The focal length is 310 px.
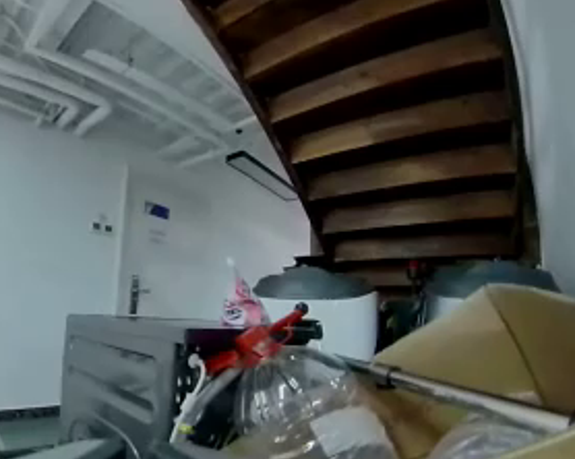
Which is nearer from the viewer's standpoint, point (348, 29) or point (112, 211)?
point (348, 29)

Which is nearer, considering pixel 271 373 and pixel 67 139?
pixel 271 373

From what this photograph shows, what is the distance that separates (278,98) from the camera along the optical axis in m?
1.791

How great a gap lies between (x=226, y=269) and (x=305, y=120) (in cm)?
197.5

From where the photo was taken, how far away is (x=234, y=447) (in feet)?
1.806

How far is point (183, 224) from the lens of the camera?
285.5cm

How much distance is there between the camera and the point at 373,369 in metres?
0.605

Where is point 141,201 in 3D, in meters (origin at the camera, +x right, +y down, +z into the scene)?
(-1.189, -0.273, 2.463)

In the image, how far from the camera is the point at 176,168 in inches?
113.96

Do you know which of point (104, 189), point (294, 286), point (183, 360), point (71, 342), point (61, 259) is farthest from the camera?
point (104, 189)

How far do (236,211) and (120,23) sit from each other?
7.670 feet

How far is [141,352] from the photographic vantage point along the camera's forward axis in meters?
0.545

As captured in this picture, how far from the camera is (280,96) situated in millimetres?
1789

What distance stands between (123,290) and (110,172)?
3.189 feet

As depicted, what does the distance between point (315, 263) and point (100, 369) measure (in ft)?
3.083

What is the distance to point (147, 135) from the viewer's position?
2.570 metres

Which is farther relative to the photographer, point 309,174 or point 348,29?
point 309,174

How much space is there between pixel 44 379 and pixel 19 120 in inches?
73.59

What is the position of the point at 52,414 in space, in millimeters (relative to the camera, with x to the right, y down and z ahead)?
(-1505, 1277, 1458)

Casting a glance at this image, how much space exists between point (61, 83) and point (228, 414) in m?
1.988

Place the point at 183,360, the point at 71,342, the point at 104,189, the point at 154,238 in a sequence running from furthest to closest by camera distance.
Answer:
1. the point at 154,238
2. the point at 104,189
3. the point at 71,342
4. the point at 183,360

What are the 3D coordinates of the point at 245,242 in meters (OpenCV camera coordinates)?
(-0.477, 0.150, 3.700)

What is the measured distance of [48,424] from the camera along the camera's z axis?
1356 millimetres
